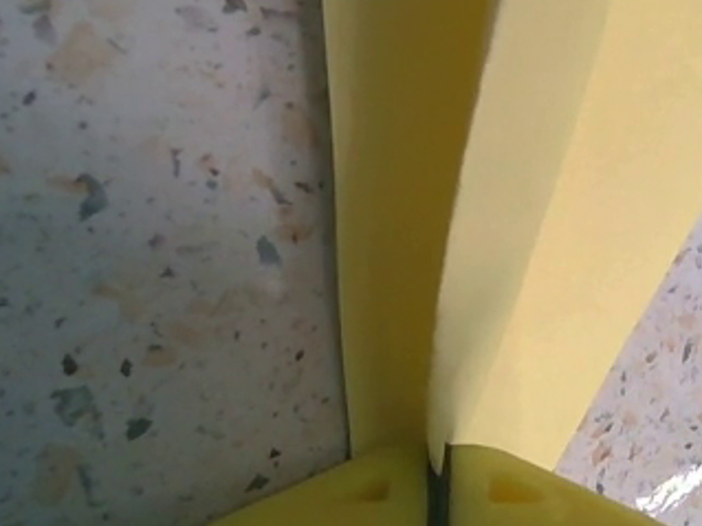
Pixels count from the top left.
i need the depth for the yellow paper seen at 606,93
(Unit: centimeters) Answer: Close to 9.7 centimeters.
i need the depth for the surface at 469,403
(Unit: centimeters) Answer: Close to 9.3 centimeters.
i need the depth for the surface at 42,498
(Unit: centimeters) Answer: Close to 7.7 centimeters.
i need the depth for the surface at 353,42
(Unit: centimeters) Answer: Close to 7.8 centimeters.
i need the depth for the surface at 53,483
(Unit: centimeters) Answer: Close to 7.7 centimeters.
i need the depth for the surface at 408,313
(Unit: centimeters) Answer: Close to 8.6 centimeters.
